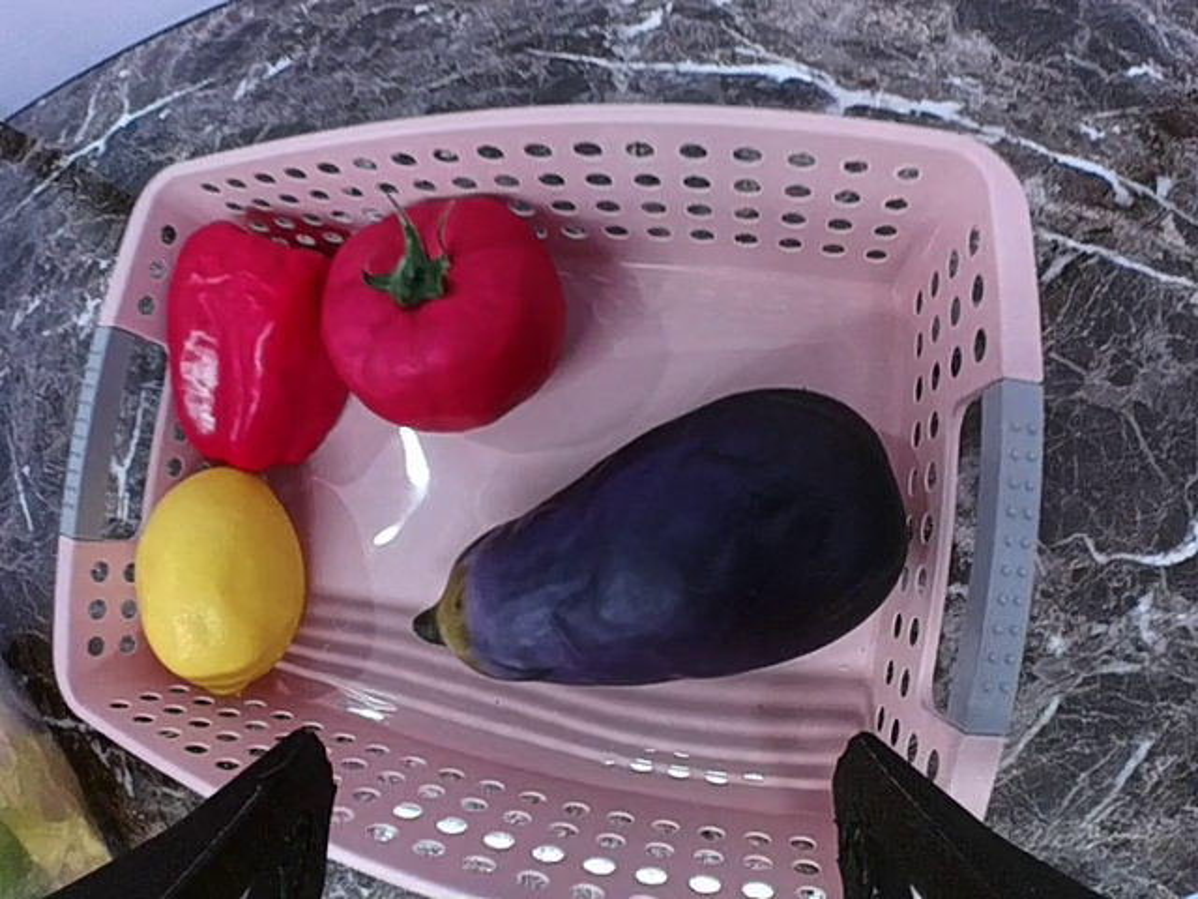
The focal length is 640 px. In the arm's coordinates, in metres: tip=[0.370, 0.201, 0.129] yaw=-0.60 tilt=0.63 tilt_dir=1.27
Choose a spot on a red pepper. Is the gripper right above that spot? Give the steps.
Red pepper: pixel (259, 392)
Where the gripper would land: (640, 689)
Offset right in the image ≈ -0.127 m
Offset up in the image ≈ 0.088 m
Image right, in the arm's axes = (cos(yaw), sin(yaw)) = (cos(-0.60), sin(-0.60)) = (0.825, -0.565)
Image up, in the arm's axes = (-sin(yaw), cos(yaw)) = (0.565, 0.825)
Move = offset right · image right + offset up · image up = -0.127 · (0.825, -0.565) + 0.088 · (0.565, 0.825) = (-0.055, 0.144) m
New position = tip + move = (0.370, 0.201) + (-0.055, 0.144) = (0.315, 0.345) m
Distance to move = √((-0.055)² + 0.144²) = 0.154 m
Lined up (within 0.02 m)? 0.154 ≥ 0.02, so no
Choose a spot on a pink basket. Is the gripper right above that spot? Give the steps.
Pink basket: pixel (742, 248)
Where the gripper would land: (640, 689)
Offset right in the image ≈ 0.033 m
Offset up in the image ≈ 0.136 m
Image right, in the arm's axes = (cos(yaw), sin(yaw)) = (cos(-0.60), sin(-0.60)) = (0.825, -0.565)
Image up, in the arm's axes = (-sin(yaw), cos(yaw)) = (0.565, 0.825)
Move = offset right · image right + offset up · image up = 0.033 · (0.825, -0.565) + 0.136 · (0.565, 0.825) = (0.104, 0.094) m
New position = tip + move = (0.370, 0.201) + (0.104, 0.094) = (0.474, 0.295) m
Distance to move = √(0.104² + 0.094²) = 0.140 m
Lined up (within 0.02 m)? 0.140 ≥ 0.02, so no
